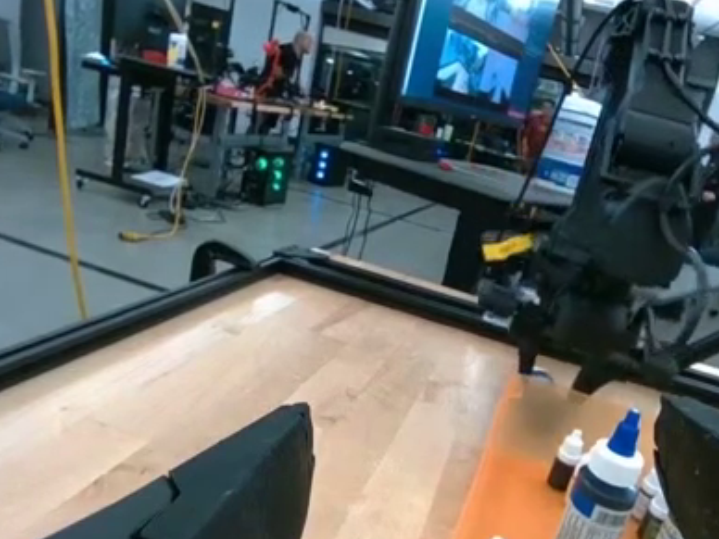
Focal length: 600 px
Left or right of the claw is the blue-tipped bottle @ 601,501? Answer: The answer is right.
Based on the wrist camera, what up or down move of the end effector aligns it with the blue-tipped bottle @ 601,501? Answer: Go 15.3 centimeters down.
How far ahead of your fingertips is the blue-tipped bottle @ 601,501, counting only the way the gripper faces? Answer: The blue-tipped bottle @ 601,501 is 17.4 centimeters ahead.
